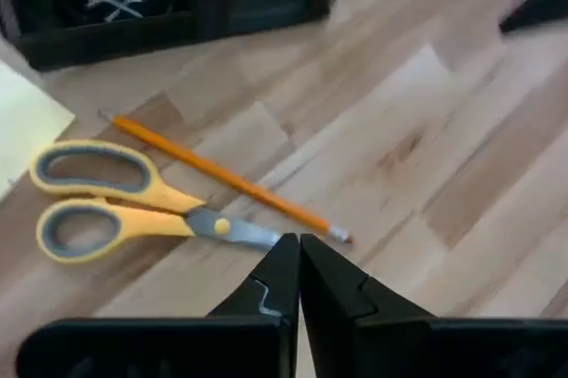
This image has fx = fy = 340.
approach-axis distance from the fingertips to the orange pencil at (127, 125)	12.1 centimetres.
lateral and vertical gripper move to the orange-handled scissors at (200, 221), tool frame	5.8 centimetres to the left; 3.6 centimetres down.
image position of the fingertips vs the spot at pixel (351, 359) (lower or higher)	Higher.
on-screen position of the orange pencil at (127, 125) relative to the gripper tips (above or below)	Above.
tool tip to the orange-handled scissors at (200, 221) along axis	10.2 centimetres.
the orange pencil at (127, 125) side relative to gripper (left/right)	Left.
